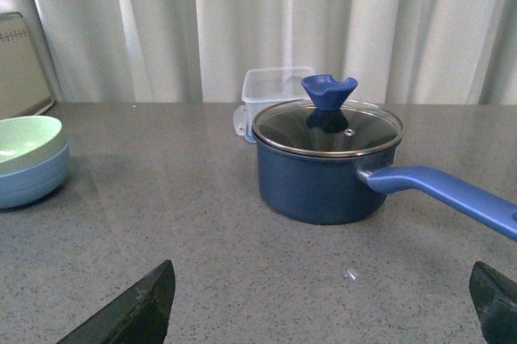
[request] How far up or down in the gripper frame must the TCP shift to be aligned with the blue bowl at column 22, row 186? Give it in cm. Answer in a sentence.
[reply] For the arm to point straight at the blue bowl at column 22, row 186, its up/down shift in gripper coordinates is 12.3 cm down.
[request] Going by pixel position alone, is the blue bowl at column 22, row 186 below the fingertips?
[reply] No.
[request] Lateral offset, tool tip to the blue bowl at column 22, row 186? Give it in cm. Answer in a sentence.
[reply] Compared with the fingertips, the blue bowl sits off to the side by 30.3 cm to the left.
